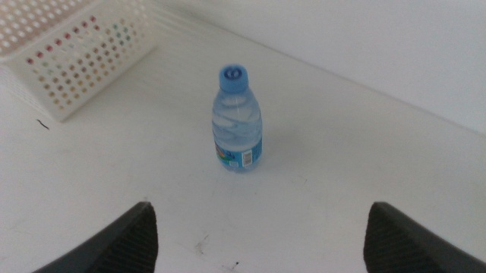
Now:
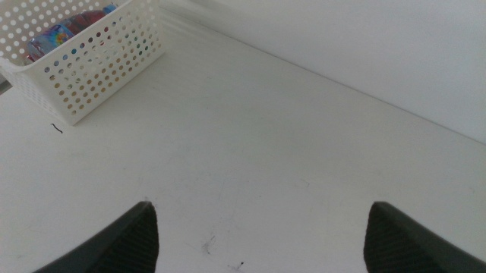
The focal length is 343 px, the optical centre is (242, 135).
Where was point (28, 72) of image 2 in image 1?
[9, 64]
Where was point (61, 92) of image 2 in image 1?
[47, 86]
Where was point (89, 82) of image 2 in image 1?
[76, 76]
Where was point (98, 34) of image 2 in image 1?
[84, 24]
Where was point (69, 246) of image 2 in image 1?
[55, 248]
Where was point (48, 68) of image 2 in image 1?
[30, 60]
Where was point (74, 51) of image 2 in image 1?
[58, 41]
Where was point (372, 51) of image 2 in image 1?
[371, 42]
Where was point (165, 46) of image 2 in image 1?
[157, 39]
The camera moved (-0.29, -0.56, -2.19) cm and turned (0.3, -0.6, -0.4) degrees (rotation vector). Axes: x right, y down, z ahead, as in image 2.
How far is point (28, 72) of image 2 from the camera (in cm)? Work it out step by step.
In image 1: (9, 64)
Lens distortion: small
Corrected for the turn = (9, 64) rotated by (-0.3, 0.6, 0.4) degrees = (15, 65)
Parallax in x = 15 − 28 = -13 px
Pixels from centre = 15 − 242 = -227 px
Depth = (focal length × move right − pixels from centre × move ahead) ÷ parallax = (343 × (-0.29) − (-227) × (-2.19)) ÷ (-13) = (-99.47 − 497.13) ÷ (-13) = -596.6 ÷ (-13) = 45.9 cm
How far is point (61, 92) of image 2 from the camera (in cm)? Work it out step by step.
In image 1: (47, 86)
Lens distortion: small
Corrected for the turn = (47, 86) rotated by (-0.3, 0.6, 0.4) degrees = (52, 87)
Parallax in x = 52 − 61 = -9 px, too small to triangulate
Depth ≈ 52.0 cm
